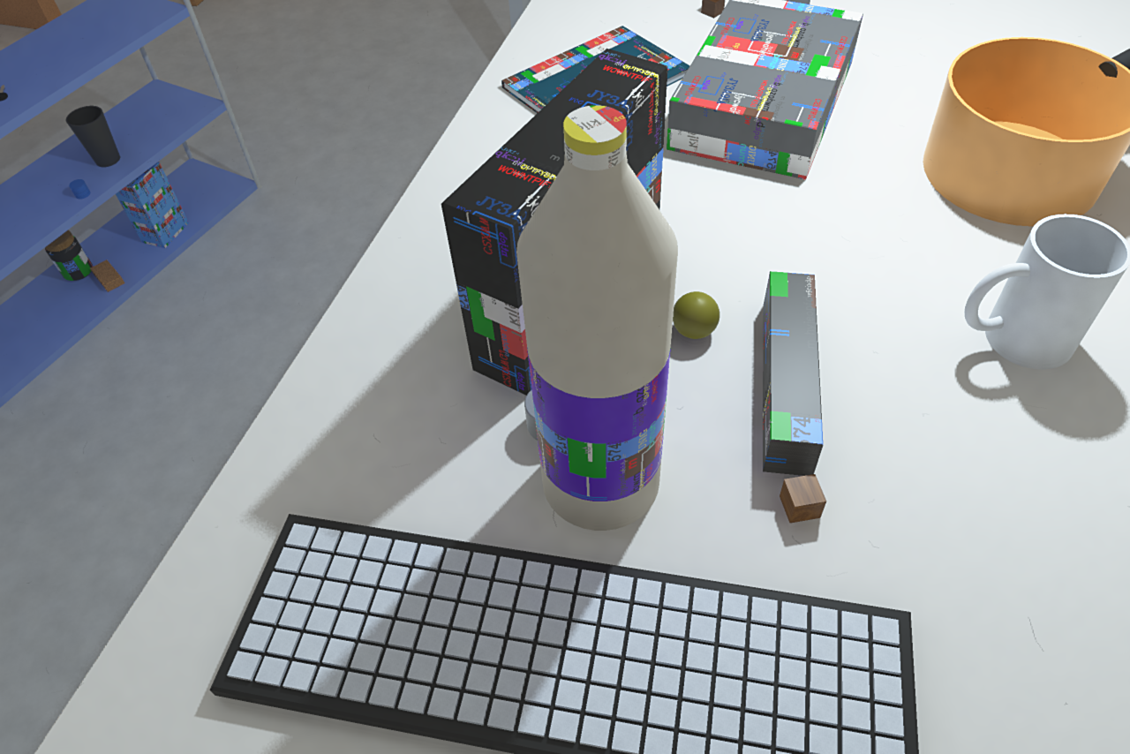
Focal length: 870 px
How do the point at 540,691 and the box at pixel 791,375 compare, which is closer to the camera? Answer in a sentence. That would be the point at 540,691.
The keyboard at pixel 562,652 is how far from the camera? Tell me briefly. Depth: 55.5 cm.
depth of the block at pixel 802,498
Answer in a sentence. It's roughly 60.9 cm from the lens.
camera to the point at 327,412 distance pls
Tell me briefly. 70.4 cm from the camera.
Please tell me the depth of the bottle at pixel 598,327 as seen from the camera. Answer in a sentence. Its depth is about 45.9 cm.
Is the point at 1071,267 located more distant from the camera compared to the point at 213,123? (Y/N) N
